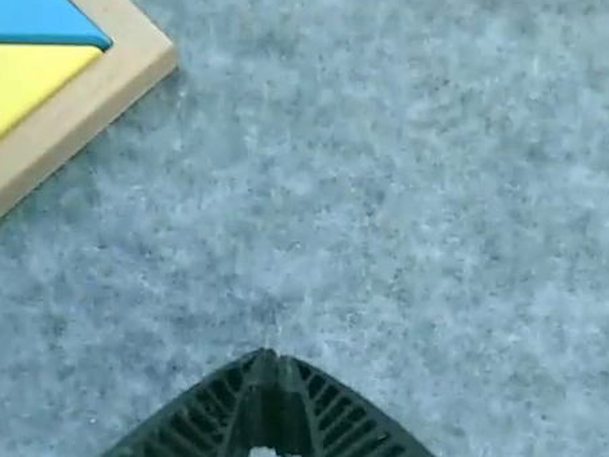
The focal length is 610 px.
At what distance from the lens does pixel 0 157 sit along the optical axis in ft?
0.451

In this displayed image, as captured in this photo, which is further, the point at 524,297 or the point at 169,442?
the point at 524,297

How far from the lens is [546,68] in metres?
0.157

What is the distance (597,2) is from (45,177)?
0.147 meters

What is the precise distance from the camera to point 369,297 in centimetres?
14.2

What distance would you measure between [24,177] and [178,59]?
0.046 meters

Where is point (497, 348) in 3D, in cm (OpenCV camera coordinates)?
(4.5, 2.8, 14.0)

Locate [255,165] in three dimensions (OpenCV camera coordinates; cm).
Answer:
(-1.2, -1.5, 14.8)

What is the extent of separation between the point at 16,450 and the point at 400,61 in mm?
127

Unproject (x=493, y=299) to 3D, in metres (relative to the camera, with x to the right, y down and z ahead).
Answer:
(0.045, 0.017, 0.143)

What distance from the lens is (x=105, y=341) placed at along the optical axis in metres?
0.137

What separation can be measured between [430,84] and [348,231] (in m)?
0.044

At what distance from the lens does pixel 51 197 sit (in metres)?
0.144

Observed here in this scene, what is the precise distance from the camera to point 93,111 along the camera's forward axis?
14.1 centimetres

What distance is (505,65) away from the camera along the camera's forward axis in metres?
0.157

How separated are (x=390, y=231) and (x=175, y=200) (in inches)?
2.03

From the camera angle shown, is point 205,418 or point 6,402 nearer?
point 205,418

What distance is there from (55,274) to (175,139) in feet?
0.137

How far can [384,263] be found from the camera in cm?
14.4

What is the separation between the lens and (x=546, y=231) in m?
0.147
